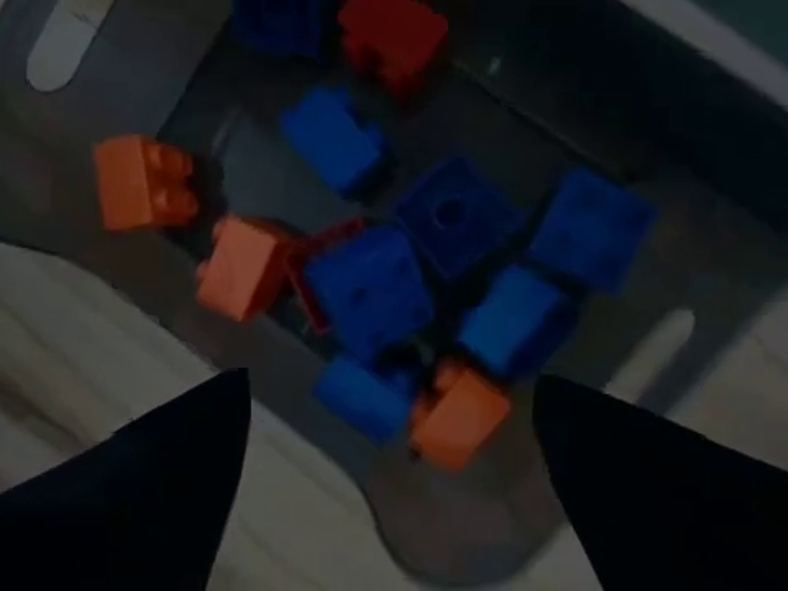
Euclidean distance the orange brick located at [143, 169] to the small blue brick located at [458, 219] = 11.1 cm.
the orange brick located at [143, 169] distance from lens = 18.8 cm.
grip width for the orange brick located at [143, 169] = 3.2 cm.
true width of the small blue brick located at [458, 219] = 3.2 cm.
